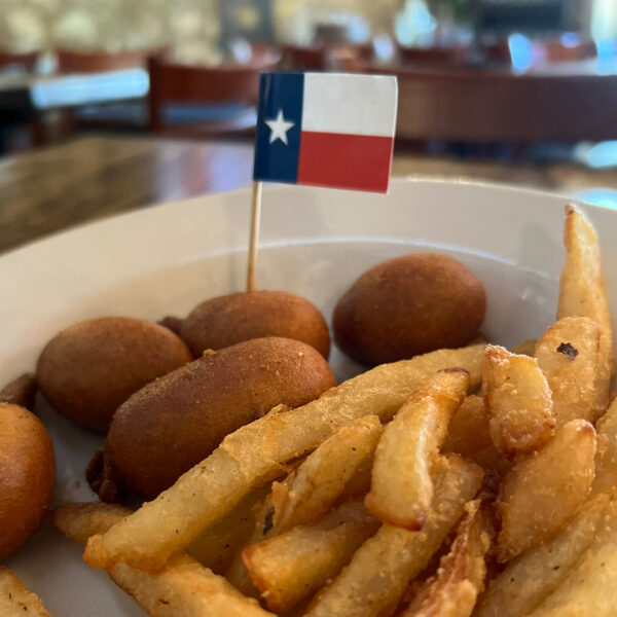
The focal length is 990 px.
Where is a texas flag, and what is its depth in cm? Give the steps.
Position in the image: (326, 130)
Edges: (257, 128), (393, 131)
Apparent span = √((393 - 257)² + (131 - 128)²) = 136 px
True span ≈ 3.4 cm
Distance from the camera = focal length × true span / apparent span = 990 × 3.4 / 136 = 24.8 cm
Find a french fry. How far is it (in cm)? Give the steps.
Position in the image: (260, 459)
Edges: (87, 560), (482, 348)
Apparent span = √((482 - 87)² + (560 - 348)²) = 448 px
True span ≈ 8.3 cm
Distance from the camera = focal length × true span / apparent span = 990 × 8.3 / 448 = 18.3 cm
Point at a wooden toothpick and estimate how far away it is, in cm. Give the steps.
Position in the image: (254, 234)
Edges: (250, 290), (257, 181)
Apparent span = √((257 - 250)² + (290 - 181)²) = 109 px
True span ≈ 2.8 cm
Distance from the camera = focal length × true span / apparent span = 990 × 2.8 / 109 = 25.4 cm
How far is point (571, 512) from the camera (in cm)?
17.5
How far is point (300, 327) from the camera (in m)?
0.234
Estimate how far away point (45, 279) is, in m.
0.258
